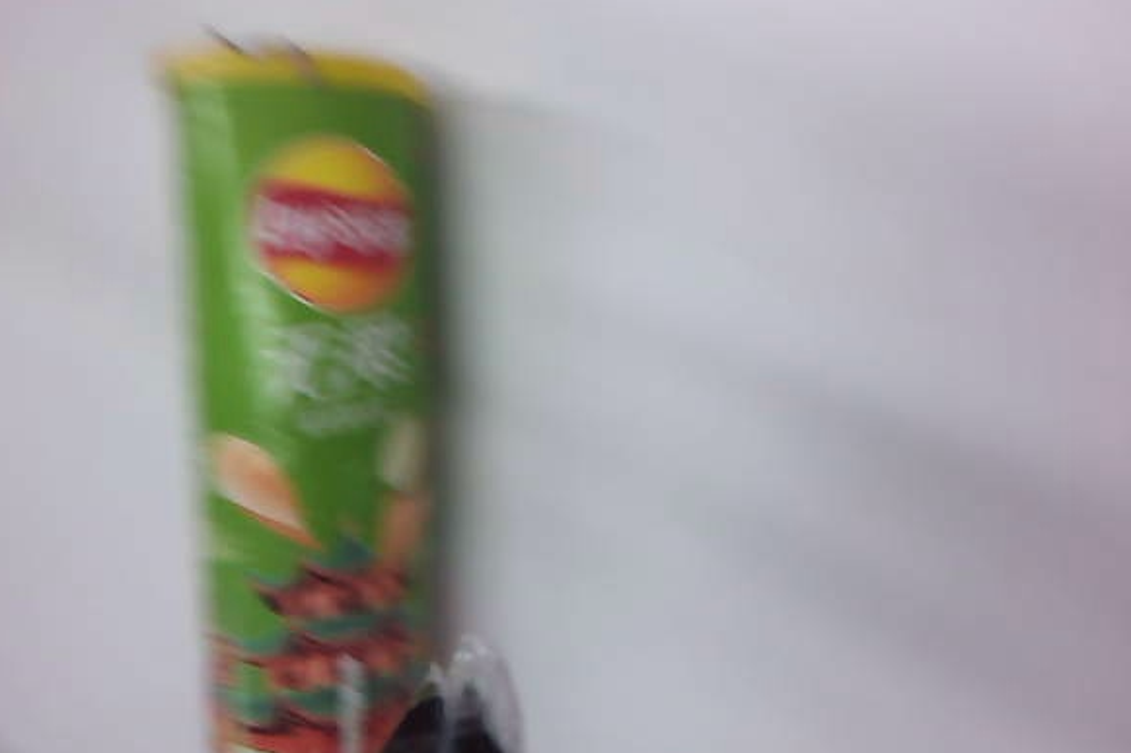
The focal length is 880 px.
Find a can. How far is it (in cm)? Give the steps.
Position in the image: (306, 150)
Edges: (199, 441), (430, 425)
Span in pixels = √((430 - 199)² + (441 - 425)²) = 232 px
True span ≈ 6.3 cm
Depth = focal length · true span / span in pixels = 880 · 6.3 / 232 = 23.9 cm
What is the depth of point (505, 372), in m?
0.28
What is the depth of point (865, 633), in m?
0.24
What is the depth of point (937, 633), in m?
0.23
